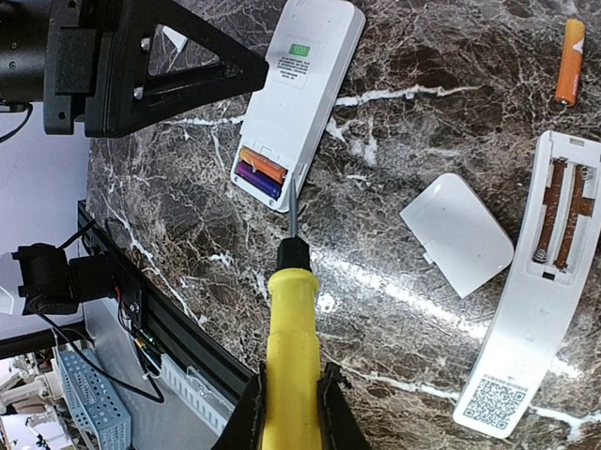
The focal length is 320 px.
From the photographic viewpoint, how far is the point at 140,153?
0.338 metres

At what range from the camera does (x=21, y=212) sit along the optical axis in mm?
443

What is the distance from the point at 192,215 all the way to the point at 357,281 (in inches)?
6.46

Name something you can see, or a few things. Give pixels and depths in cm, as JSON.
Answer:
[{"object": "batteries", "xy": [261, 167], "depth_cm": 20.4}, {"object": "screwdriver", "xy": [291, 309], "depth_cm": 10.5}]

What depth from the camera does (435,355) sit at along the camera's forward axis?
0.520ft

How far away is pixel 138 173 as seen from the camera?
1.130ft

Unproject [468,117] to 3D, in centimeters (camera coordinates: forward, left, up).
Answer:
(13.7, -8.7, 5.4)

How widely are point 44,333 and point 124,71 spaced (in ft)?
2.218

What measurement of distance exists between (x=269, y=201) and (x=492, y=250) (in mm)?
133

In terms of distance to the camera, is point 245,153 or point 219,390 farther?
point 219,390

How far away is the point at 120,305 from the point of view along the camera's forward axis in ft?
1.273

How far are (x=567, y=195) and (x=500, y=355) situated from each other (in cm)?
7.8

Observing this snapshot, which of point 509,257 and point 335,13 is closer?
point 509,257

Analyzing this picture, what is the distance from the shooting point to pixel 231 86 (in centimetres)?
14.2

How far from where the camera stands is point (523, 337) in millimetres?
111

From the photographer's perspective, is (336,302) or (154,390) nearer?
(336,302)

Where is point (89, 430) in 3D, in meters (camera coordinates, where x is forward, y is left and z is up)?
(0.601, 0.523, -0.532)

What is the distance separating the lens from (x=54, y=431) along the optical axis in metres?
2.078
